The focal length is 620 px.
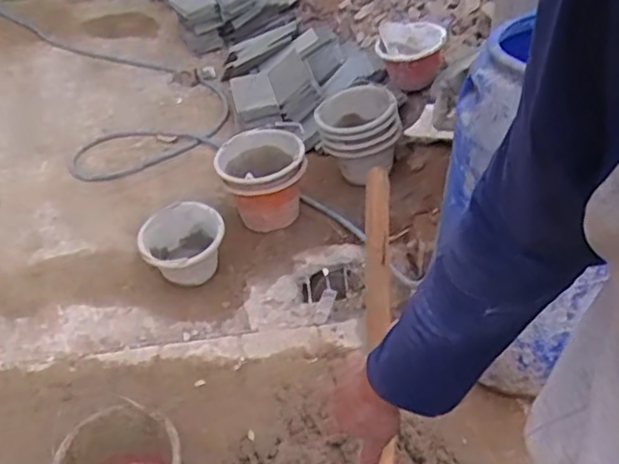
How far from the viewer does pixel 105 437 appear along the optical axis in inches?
49.05

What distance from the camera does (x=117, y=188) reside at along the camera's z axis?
2181 mm

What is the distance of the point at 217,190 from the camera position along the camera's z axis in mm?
2212

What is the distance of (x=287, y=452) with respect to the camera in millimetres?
1324

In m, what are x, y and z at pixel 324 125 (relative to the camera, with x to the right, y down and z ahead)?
(0.044, -0.323, 1.893)

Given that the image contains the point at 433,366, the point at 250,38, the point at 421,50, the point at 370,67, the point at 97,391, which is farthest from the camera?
the point at 250,38

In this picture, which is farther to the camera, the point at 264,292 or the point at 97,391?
the point at 264,292

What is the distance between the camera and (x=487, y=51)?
1111mm

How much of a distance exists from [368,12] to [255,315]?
1.502m

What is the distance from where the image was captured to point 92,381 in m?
1.514

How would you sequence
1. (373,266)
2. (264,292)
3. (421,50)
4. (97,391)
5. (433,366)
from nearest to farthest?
(433,366), (373,266), (97,391), (264,292), (421,50)

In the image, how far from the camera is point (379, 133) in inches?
77.44

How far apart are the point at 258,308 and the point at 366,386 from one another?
115.8cm

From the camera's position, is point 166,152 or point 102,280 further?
point 166,152

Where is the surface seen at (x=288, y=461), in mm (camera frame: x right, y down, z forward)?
(-45, 492, 1305)

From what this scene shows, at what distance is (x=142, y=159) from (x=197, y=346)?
3.156 ft

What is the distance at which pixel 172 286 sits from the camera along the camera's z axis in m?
1.810

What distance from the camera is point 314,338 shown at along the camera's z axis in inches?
63.02

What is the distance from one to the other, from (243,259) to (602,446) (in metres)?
1.650

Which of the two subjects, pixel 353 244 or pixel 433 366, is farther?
pixel 353 244

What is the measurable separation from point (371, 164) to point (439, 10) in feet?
2.578

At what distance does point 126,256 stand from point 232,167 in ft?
1.415

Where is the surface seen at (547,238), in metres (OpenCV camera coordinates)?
(0.135, 0.004, 0.357)
